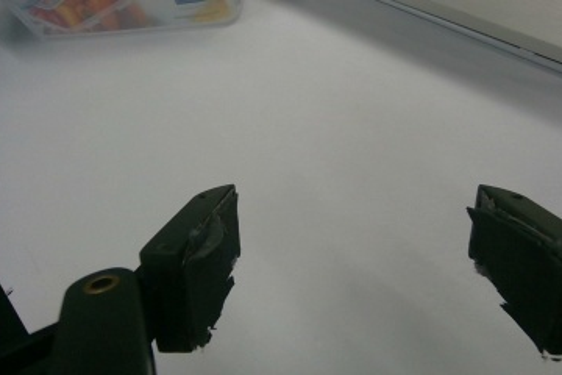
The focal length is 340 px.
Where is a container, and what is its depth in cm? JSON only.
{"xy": [128, 17], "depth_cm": 26.9}
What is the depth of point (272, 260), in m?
0.173
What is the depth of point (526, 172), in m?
0.182
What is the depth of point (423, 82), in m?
0.223
